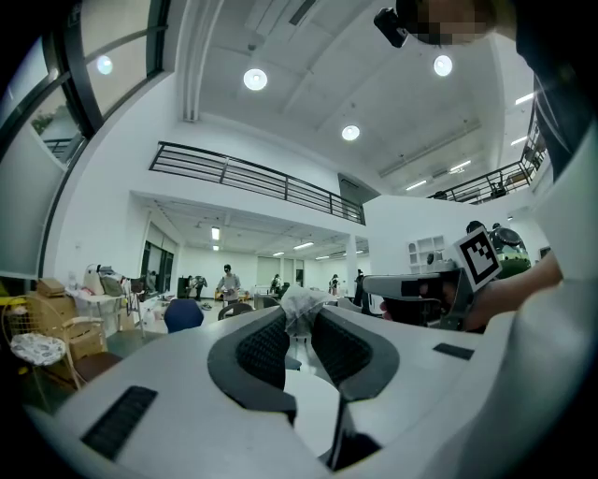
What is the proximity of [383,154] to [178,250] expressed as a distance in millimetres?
13262

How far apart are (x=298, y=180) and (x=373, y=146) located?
532.3cm

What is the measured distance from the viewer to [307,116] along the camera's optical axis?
503.5cm

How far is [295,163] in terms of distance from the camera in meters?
5.125

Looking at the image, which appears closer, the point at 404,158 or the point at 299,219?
the point at 299,219

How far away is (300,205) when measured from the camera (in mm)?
4307

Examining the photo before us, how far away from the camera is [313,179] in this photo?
545.3 centimetres

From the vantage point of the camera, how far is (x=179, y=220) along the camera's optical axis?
432.3cm

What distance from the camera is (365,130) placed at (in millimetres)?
5616

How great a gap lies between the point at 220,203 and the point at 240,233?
2.800m

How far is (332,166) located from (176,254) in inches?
382.93

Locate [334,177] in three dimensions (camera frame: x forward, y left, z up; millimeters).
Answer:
(6363, -1586, 2847)

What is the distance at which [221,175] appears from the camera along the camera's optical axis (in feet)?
10.770

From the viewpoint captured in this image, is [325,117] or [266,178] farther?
[325,117]

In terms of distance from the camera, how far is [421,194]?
8529 mm

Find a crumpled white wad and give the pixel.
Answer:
(300, 301)

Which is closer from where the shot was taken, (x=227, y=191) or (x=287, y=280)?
(x=227, y=191)

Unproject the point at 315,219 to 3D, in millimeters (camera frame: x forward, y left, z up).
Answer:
(4519, -469, 562)
